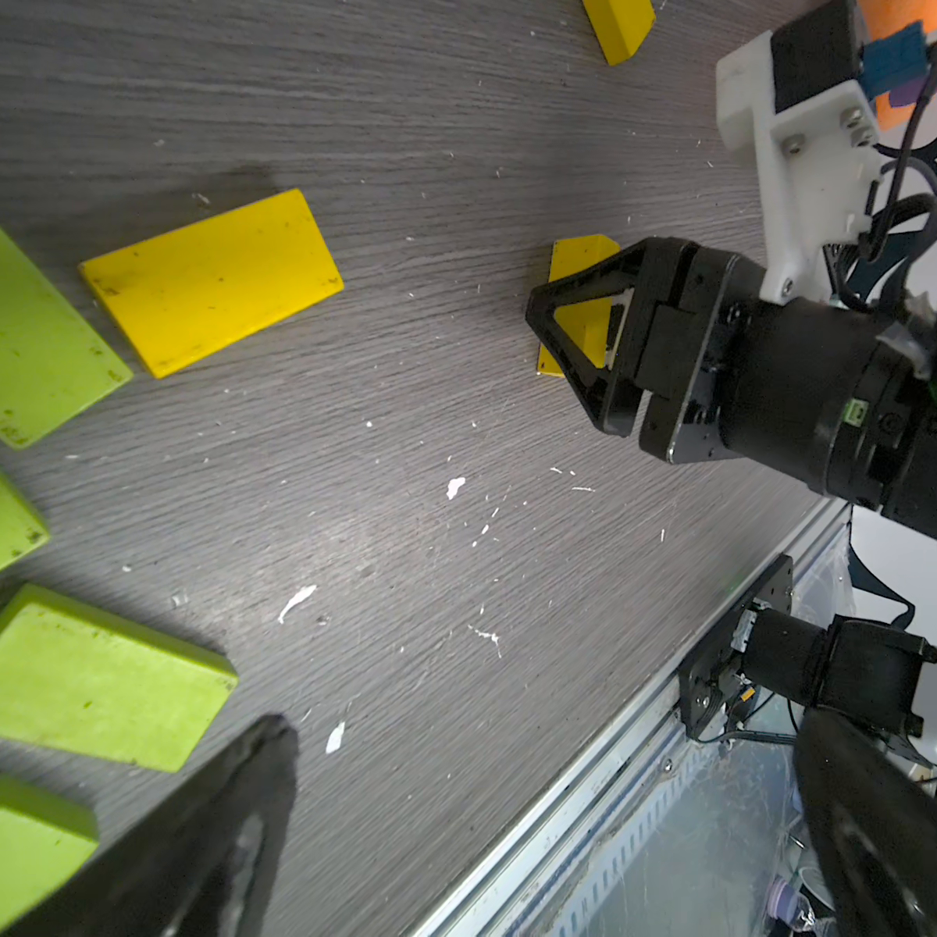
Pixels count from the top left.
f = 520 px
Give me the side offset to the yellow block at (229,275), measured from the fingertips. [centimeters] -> 8.8 centimeters to the left
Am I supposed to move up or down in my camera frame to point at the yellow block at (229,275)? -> up
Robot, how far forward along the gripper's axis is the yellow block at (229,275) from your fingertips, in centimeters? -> 9.3 centimeters
